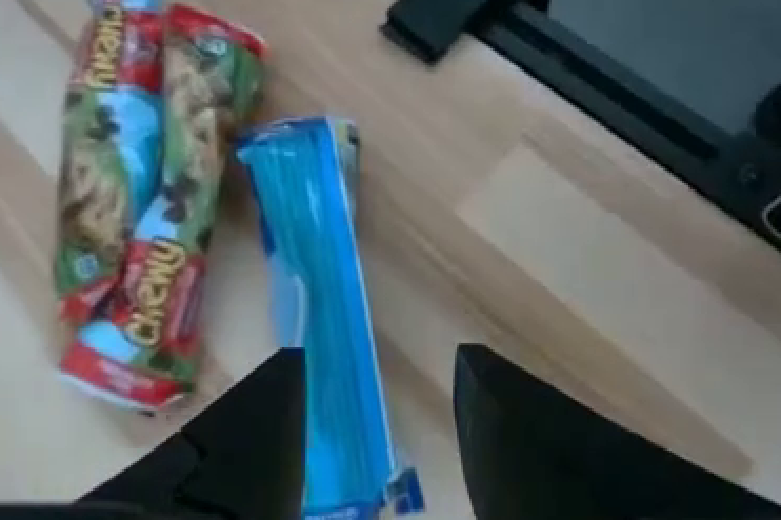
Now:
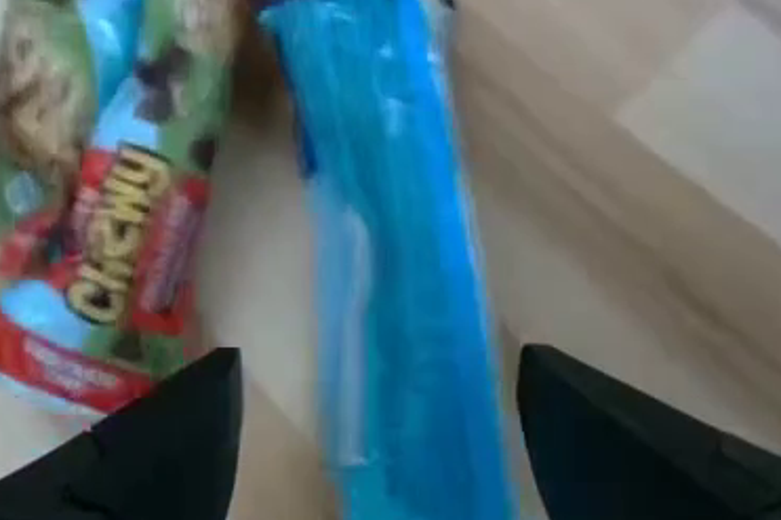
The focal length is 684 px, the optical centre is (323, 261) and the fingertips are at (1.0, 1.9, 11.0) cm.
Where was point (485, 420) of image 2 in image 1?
[372, 392]
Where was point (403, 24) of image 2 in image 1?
[323, 158]
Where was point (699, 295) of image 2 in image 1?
[501, 317]
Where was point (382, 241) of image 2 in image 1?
[312, 292]
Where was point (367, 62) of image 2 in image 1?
[303, 181]
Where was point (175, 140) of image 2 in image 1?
[187, 233]
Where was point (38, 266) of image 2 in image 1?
[97, 313]
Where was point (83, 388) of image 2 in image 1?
[130, 389]
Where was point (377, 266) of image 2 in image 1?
[310, 308]
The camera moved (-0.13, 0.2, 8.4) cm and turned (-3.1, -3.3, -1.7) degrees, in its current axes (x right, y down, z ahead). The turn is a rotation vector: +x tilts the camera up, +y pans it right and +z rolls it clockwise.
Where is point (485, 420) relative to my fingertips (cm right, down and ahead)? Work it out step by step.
Same point in image 1: (372, 392)
Lens distortion: small
With the camera's turn undone = (372, 392) rotated by (3.1, 3.3, 1.7) degrees = (408, 357)
Shift in x = 408 - 485 = -77 px
Pixels from centre = 408 - 323 = 85 px
Depth = (focal length * move right - pixels from centre * move ahead) / shift = (684 * (-0.13) - 85 * 8.4) / (-77) = (-88.92 - 714) / (-77) = -802.92 / (-77) = 10.4 cm
Right of the camera = (x - centre x) * depth / focal length = (485 - 323) * 10.4 / 684 = 2.5 cm
Down from the camera = (y - centre y) * depth / focal length = (420 - 261) * 10.4 / 684 = 2.4 cm
Offset = (right, down, depth) - fingertips = (2.5, 2.4, 10.4) - (1.0, 1.9, 11.0) = (1.5, 0.5, -0.6) cm
If I closed now, would that point be between the fingertips? yes
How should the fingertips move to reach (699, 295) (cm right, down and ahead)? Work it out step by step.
Same point in image 1: (501, 317)
Lens distortion: small
With the camera's turn undone = (501, 317) rotated by (3.1, 3.3, 1.7) degrees = (542, 286)
Shift in x = 542 - 699 = -157 px
Pixels from centre = 542 - 323 = 219 px
Depth = (focal length * move right - pixels from centre * move ahead) / shift = (684 * (-0.13) - 219 * 8.4) / (-157) = (-88.92 - 1839.6) / (-157) = -1928.52 / (-157) = 12.3 cm
Right of the camera = (x - centre x) * depth / focal length = (699 - 323) * 12.3 / 684 = 6.8 cm
Down from the camera = (y - centre y) * depth / focal length = (295 - 261) * 12.3 / 684 = 0.6 cm
Offset = (right, down, depth) - fingertips = (6.8, 0.6, 12.3) - (1.0, 1.9, 11.0) = (5.8, -1.3, 1.3) cm
If I closed now, would that point be between the fingertips? no
